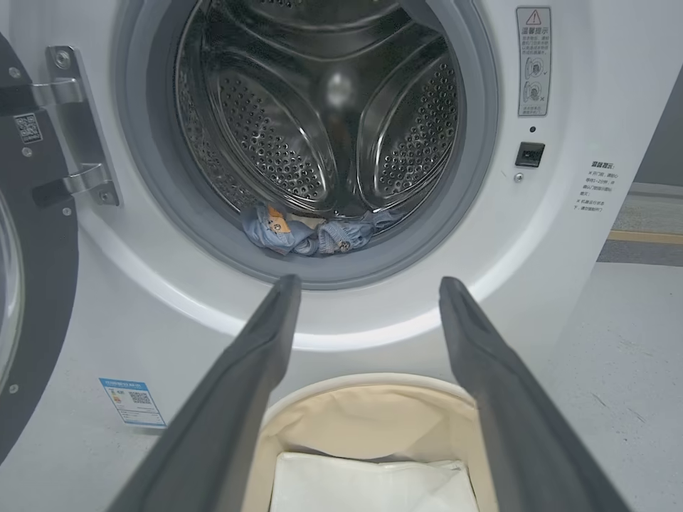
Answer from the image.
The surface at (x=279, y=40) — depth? Around 66.3 cm.
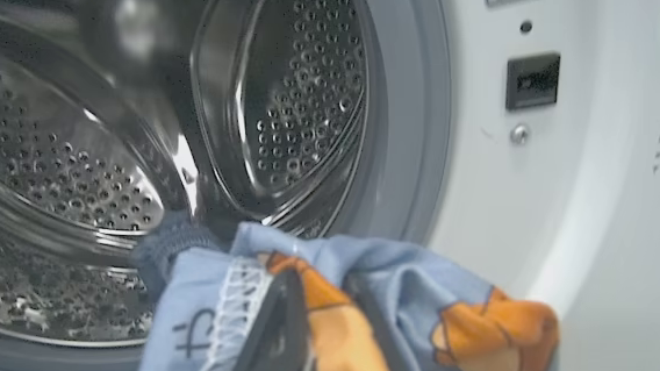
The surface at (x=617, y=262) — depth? Around 28.3 cm.
